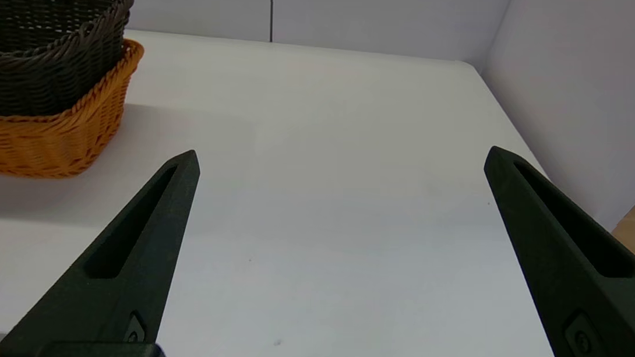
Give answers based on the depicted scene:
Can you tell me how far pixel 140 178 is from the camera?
388 mm

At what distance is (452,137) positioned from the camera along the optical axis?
19.73 inches

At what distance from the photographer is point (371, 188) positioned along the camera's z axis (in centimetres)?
40.4

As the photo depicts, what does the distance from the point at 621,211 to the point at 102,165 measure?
55.6 cm

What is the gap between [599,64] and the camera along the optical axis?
44.3cm

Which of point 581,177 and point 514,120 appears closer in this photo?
point 581,177

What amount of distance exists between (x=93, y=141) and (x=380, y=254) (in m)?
0.310

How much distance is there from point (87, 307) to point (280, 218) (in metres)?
0.293

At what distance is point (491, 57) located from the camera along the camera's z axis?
0.714 metres

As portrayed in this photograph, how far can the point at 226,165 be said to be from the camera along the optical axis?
0.417 meters

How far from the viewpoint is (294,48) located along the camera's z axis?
718mm

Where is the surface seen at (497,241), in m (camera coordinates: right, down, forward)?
(0.169, 0.060, 0.357)

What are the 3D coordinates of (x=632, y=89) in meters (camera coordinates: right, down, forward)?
(0.325, -0.092, 0.395)

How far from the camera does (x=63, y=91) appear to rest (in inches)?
13.00

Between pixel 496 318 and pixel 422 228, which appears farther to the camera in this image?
pixel 422 228

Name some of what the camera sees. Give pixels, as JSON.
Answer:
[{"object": "stacked dark basket", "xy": [21, 52]}]

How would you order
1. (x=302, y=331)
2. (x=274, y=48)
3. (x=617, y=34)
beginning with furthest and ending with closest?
(x=274, y=48)
(x=617, y=34)
(x=302, y=331)

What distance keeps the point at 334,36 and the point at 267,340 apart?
0.598 meters
